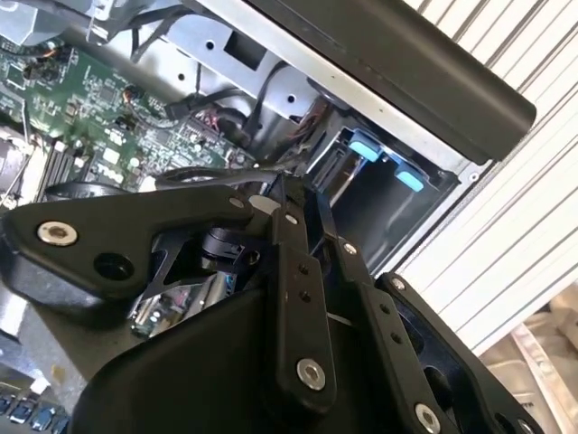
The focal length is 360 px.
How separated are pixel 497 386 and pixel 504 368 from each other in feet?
2.159

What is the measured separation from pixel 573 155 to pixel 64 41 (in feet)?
1.569

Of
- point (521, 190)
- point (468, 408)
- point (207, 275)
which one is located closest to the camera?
point (468, 408)

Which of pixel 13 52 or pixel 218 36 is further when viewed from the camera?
pixel 13 52

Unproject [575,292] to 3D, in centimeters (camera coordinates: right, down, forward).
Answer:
(54.9, 14.5, 67.4)

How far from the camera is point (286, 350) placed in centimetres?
6.5

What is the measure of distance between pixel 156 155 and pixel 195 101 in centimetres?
7.3

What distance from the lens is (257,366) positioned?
69mm

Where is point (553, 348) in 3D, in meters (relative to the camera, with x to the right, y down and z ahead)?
(0.490, 0.244, 0.653)

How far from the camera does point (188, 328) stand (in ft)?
0.227

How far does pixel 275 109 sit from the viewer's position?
9.50 inches

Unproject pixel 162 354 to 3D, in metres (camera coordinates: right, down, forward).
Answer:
(-0.022, 0.024, 0.062)

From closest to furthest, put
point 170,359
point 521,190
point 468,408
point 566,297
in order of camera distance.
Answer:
point 170,359
point 468,408
point 521,190
point 566,297

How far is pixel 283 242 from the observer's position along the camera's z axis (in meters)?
0.099

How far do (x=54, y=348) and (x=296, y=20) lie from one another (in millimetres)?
150

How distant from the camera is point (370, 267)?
0.234 metres

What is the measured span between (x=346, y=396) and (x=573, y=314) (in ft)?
2.659

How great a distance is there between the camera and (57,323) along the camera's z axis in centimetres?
6.2

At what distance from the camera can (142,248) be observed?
0.075 meters

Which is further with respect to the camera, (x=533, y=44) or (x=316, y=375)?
(x=533, y=44)

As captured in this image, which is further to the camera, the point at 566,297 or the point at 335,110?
the point at 566,297

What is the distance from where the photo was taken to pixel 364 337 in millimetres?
84
